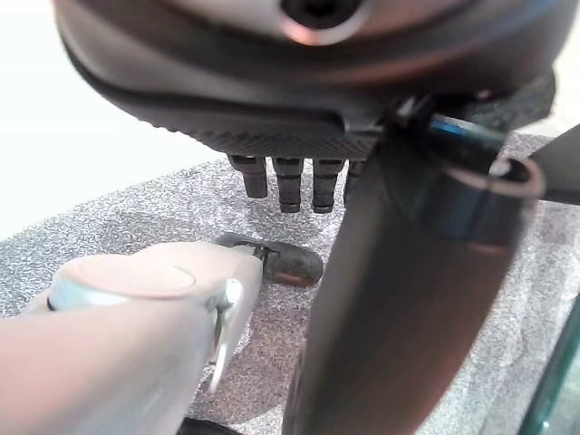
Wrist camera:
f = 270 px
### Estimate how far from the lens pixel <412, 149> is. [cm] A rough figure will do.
6

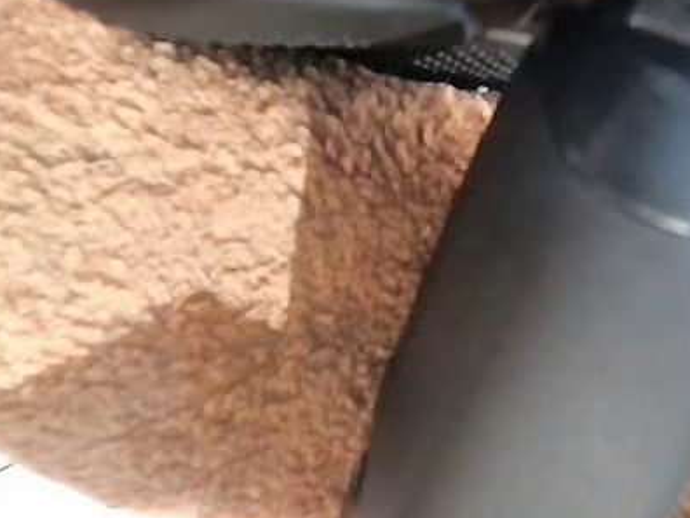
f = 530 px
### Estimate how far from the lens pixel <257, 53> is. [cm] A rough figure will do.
7

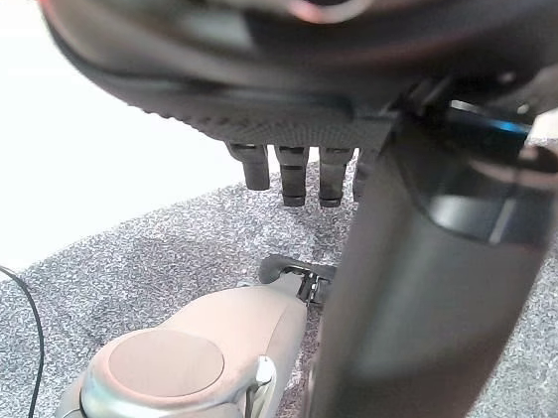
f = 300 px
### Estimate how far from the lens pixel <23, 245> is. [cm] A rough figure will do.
53

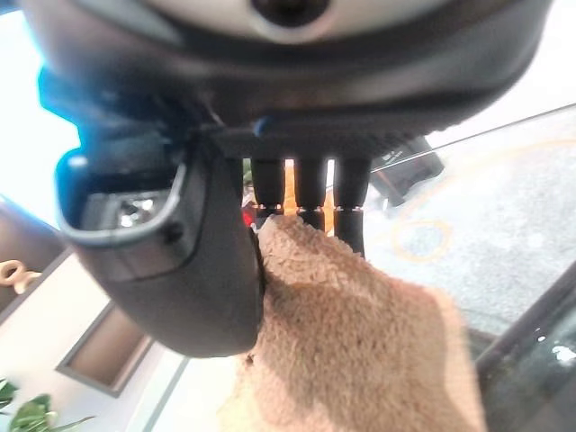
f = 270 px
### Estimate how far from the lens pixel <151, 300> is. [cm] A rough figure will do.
7

